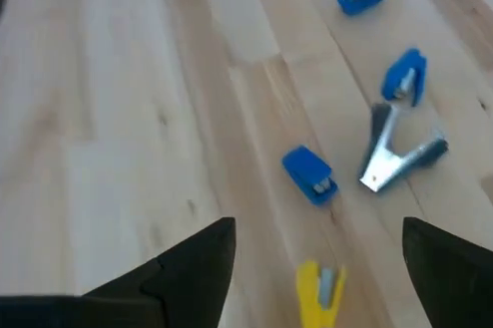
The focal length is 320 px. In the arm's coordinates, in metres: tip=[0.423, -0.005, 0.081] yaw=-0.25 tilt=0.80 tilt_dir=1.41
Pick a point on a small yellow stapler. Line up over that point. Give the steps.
Small yellow stapler: at (319, 282)
Spot straight below the gripper: (323, 268)
Error right in the image ~ -0.002 m
Error up in the image ~ -0.008 m
Image right, in the arm's axes = (cos(yaw), sin(yaw)) = (cos(-0.25), sin(-0.25)) = (0.969, -0.247)
Image up, in the arm's axes = (-sin(yaw), cos(yaw)) = (0.247, 0.969)
Move = error right * image right + error up * image up = -0.002 * (0.969, -0.247) + (-0.008) * (0.247, 0.969) = (-0.004, -0.007) m
Goal = tip + move = (0.423, -0.005) + (-0.004, -0.007) = (0.419, -0.012) m
Distance to move = sqrt((-0.004)**2 + (-0.007)**2) = 0.008 m
Already lined up (within 0.02 m)? 0.008 < 0.02, so yes
